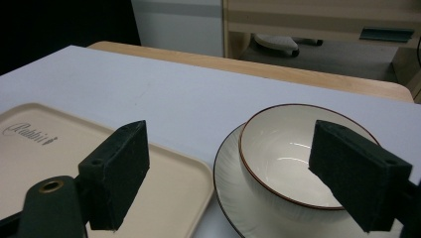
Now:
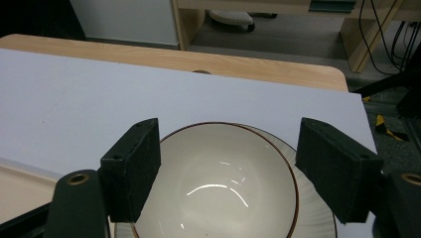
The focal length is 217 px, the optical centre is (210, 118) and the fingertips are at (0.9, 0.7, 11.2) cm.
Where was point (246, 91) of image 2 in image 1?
[312, 95]
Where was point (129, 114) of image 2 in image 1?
[206, 103]
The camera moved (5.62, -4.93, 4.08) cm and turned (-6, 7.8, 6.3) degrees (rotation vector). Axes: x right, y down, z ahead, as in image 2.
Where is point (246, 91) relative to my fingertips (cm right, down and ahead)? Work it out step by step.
In image 1: (312, 95)
Lens distortion: small
Corrected for the turn = (312, 95) rotated by (6, -7.8, -6.3) degrees = (275, 64)
Disparity in x = 275 - 246 = 29 px
Pixels from centre = 275 - 210 = 65 px
Depth = (focal length * move right - pixels from centre * move ahead) / disparity = (217 * 5.62 - 65 * 4.08) / 29 = (1219.54 - 265.2) / 29 = 954.34 / 29 = 32.9 cm
Right of the camera = (x - centre x) * depth / focal length = (246 - 210) * 32.9 / 217 = 5.5 cm
Down from the camera = (y - centre y) * depth / focal length = (91 - 118) * 32.9 / 217 = -4.1 cm
Offset = (right, down, depth) - fingertips = (5.5, -4.1, 32.9) - (0.9, 0.7, 11.2) = (4.6, -4.8, 21.7) cm
Would the fingertips close on that exact spot? no
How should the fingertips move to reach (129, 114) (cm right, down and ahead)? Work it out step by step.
In image 1: (206, 103)
Lens distortion: small
Corrected for the turn = (206, 103) rotated by (6, -7.8, -6.3) degrees = (173, 82)
Disparity in x = 173 - 129 = 44 px
Pixels from centre = 173 - 210 = -37 px
Depth = (focal length * move right - pixels from centre * move ahead) / disparity = (217 * 5.62 - (-37) * 4.08) / 44 = (1219.54 - (-150.96)) / 44 = 1370.5 / 44 = 31.1 cm
Right of the camera = (x - centre x) * depth / focal length = (129 - 210) * 31.1 / 217 = -11.6 cm
Down from the camera = (y - centre y) * depth / focal length = (114 - 118) * 31.1 / 217 = -0.6 cm
Offset = (right, down, depth) - fingertips = (-11.6, -0.6, 31.1) - (0.9, 0.7, 11.2) = (-12.5, -1.3, 19.9) cm
Would the fingertips close on that exact spot? no
